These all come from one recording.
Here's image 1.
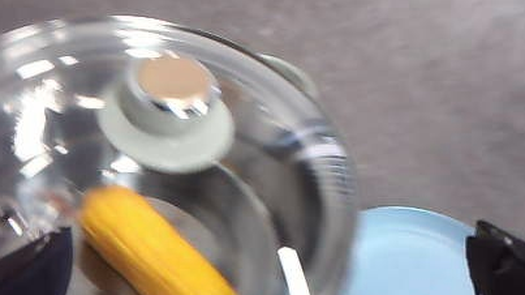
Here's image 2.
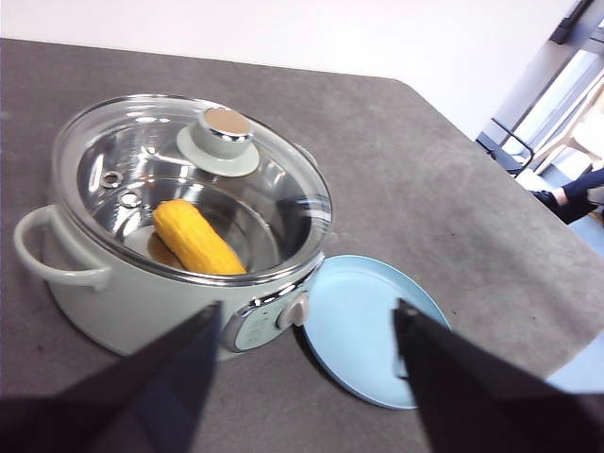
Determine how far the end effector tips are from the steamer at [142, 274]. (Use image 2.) Roughly 19.6 cm.
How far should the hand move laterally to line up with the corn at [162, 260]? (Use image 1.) 6.6 cm left.
